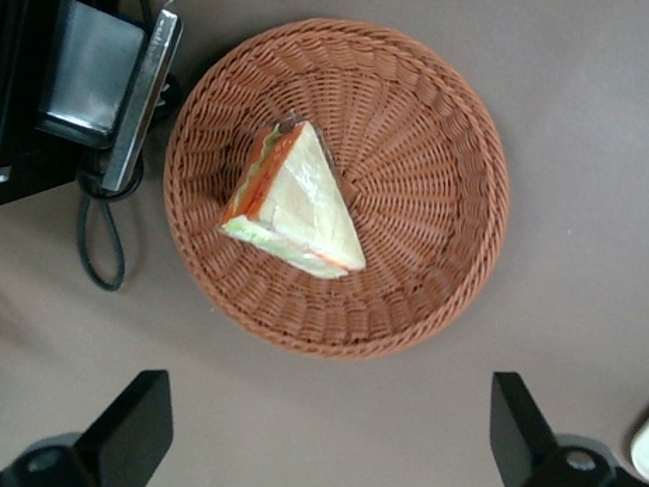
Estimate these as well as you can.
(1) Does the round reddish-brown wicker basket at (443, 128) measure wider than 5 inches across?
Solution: Yes.
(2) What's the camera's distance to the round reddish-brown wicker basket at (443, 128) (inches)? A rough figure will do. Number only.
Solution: 19
